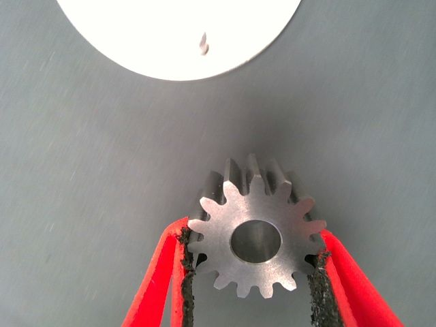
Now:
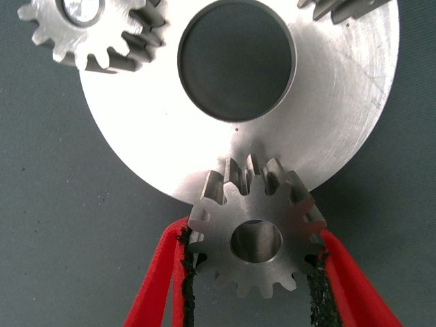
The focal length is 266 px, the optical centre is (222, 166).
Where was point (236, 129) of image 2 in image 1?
moved
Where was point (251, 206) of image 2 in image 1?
moved
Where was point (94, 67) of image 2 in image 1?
out of view
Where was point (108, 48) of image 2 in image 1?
out of view
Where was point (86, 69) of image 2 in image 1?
out of view
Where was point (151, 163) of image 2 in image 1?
[102, 21]
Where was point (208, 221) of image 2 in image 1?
moved
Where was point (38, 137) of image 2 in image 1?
out of view
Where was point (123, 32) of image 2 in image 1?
out of view
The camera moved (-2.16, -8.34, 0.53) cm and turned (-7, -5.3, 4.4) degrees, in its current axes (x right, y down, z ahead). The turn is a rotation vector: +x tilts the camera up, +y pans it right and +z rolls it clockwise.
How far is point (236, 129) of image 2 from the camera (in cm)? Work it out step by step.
Same point in image 1: it moved, so can't triangulate
Depth by eye ≈ 11.7 cm
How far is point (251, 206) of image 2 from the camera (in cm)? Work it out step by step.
Same point in image 1: it moved, so can't triangulate
Depth by eye ≈ 7.8 cm
